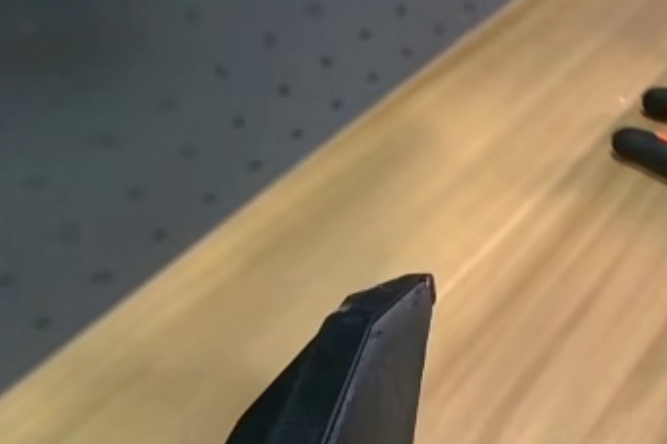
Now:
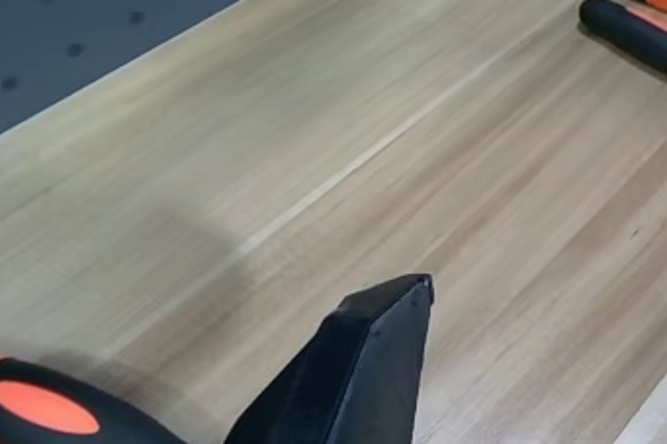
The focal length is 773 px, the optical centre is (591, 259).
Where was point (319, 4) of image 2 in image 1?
[370, 162]
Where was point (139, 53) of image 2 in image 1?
[212, 230]
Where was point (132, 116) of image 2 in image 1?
[210, 291]
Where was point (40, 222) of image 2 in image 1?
[137, 405]
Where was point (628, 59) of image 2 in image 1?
[663, 181]
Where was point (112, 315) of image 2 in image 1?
out of view
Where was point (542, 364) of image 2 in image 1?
out of view
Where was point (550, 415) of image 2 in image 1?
out of view
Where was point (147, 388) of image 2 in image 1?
out of view
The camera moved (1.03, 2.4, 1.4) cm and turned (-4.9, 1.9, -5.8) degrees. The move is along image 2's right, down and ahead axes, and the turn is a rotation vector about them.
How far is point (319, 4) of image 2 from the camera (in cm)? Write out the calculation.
In image 1: (370, 162)
Lens distortion: small
Corrected for the turn = (370, 162) rotated by (4.9, -1.9, 5.8) degrees = (353, 69)
Parallax in y = 69 - 4 = 65 px
Pixels from centre = 69 - 259 = -190 px
Depth = (focal length · move down - pixels from centre · move ahead) / parallax = (773 · 2.4 - (-190) · 1.4) / 65 = (1855.2 - (-266)) / 65 = 2121.2 / 65 = 32.6 cm
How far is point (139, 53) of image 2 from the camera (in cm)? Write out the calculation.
In image 1: (212, 230)
Lens distortion: small
Corrected for the turn = (212, 230) rotated by (4.9, -1.9, 5.8) degrees = (184, 122)
Parallax in y = 122 - 53 = 69 px
Pixels from centre = 122 - 259 = -137 px
Depth = (focal length · move down - pixels from centre · move ahead) / parallax = (773 · 2.4 - (-137) · 1.4) / 69 = (1855.2 - (-191.8)) / 69 = 2047 / 69 = 29.7 cm
